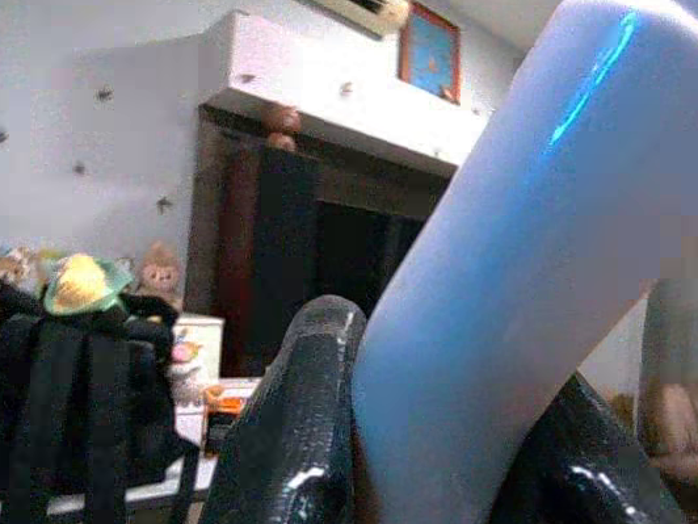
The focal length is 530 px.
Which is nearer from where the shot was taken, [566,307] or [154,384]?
[566,307]

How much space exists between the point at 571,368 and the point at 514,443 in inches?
0.44

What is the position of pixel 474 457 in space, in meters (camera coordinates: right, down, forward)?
(0.014, 0.023, 0.060)

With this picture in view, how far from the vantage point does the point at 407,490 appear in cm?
6.2

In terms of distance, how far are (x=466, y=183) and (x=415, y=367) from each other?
2.2 cm

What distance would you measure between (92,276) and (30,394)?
0.505ft

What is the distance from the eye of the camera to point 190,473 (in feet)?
2.389

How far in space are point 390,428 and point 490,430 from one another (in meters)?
0.011

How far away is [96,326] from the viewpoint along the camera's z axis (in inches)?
24.87

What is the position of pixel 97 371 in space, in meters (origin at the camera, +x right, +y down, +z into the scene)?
(-0.280, 0.122, 0.596)

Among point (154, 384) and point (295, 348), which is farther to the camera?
point (154, 384)

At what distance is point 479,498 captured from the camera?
62mm

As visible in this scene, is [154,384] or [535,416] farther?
[154,384]

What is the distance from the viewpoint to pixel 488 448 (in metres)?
0.060

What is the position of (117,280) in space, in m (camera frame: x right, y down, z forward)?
(-0.299, 0.024, 0.691)

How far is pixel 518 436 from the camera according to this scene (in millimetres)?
61

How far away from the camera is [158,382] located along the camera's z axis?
2.322ft

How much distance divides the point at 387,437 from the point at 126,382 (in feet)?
2.030

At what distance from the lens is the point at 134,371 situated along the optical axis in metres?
0.630

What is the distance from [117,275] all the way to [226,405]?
29.4cm

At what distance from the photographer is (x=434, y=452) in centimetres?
6.0
